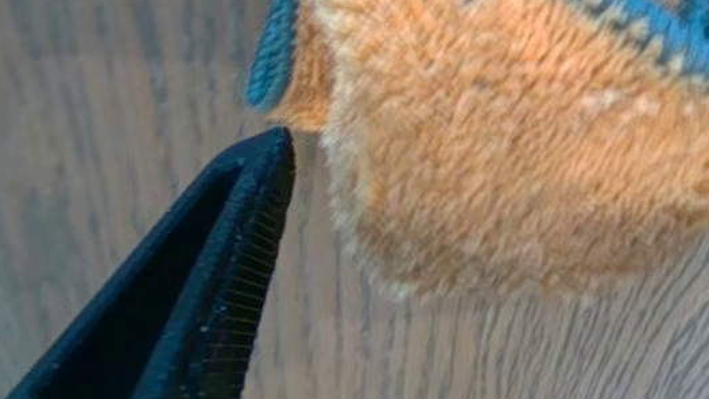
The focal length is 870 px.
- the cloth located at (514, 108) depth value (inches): 3.7
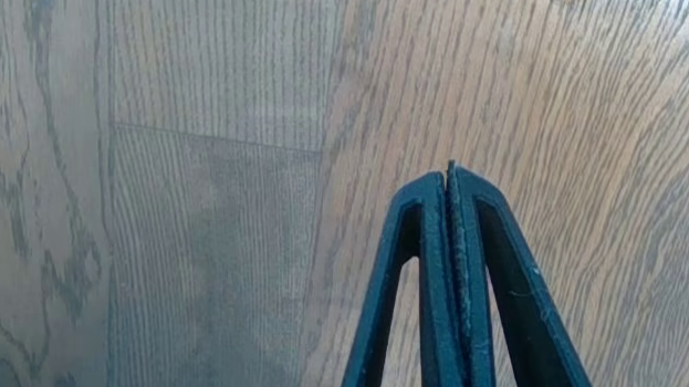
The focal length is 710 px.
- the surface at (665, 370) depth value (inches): 18.2
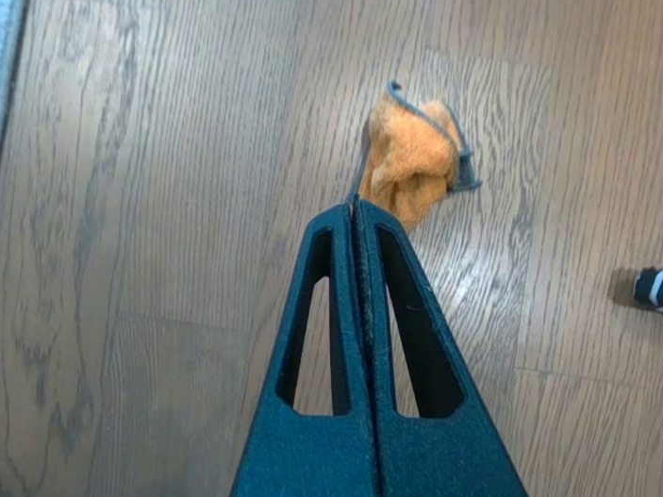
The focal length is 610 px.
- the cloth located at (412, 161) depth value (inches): 19.4
